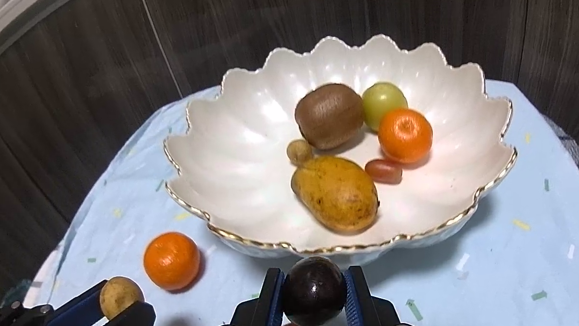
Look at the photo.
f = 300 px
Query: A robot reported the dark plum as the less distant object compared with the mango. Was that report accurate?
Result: yes
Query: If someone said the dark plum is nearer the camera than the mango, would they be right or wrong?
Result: right
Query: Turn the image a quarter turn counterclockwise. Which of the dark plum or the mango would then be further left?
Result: the mango
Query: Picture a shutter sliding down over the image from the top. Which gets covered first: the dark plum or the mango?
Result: the mango
